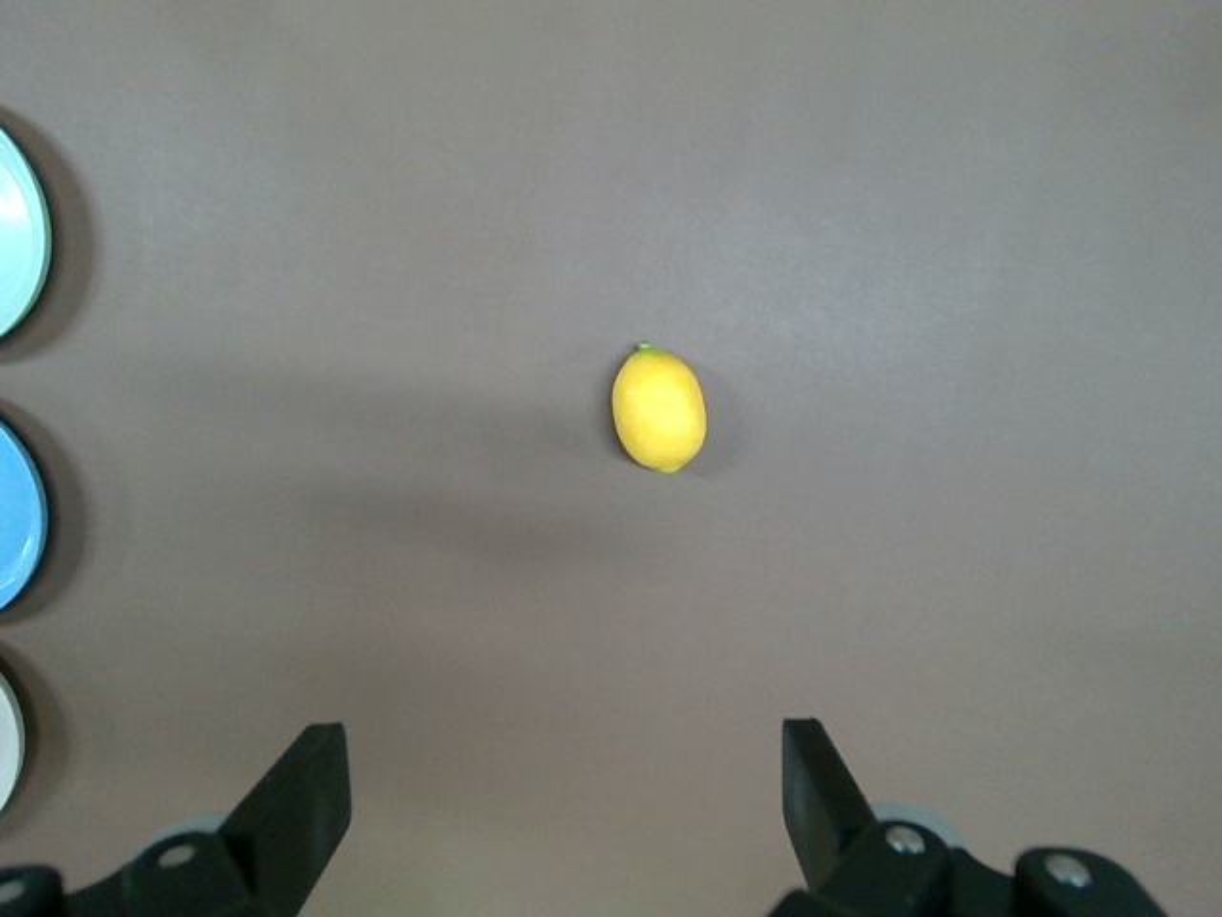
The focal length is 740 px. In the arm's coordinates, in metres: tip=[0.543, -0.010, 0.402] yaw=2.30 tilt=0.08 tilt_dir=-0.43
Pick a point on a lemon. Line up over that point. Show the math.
Lemon: pixel (655, 392)
Spot straight below the gripper: (633, 461)
Gap right in the image ≈ 0.017 m
Gap up in the image ≈ 0.056 m
Image right, in the arm's axes = (cos(yaw), sin(yaw)) = (cos(2.30), sin(2.30)) = (-0.666, 0.746)
Image up, in the arm's axes = (-sin(yaw), cos(yaw)) = (-0.746, -0.666)
Move = gap right × image right + gap up × image up = 0.017 × (-0.666, 0.746) + 0.056 × (-0.746, -0.666) = (-0.053, -0.025) m
Target = tip + move = (0.543, -0.010) + (-0.053, -0.025) = (0.490, -0.035) m
Length of the move = √((-0.053)² + (-0.025)²) = 0.059 m
Lined up already (within 0.02 m)? 0.059 ≥ 0.02, so no
